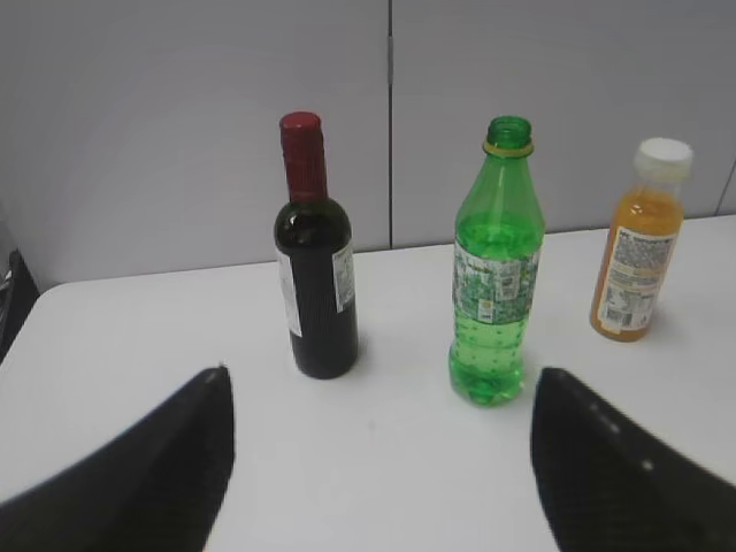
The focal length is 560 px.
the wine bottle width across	5.6 cm
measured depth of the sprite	36.3 cm
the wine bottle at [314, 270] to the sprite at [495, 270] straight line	13.2 cm
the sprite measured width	5.6 cm
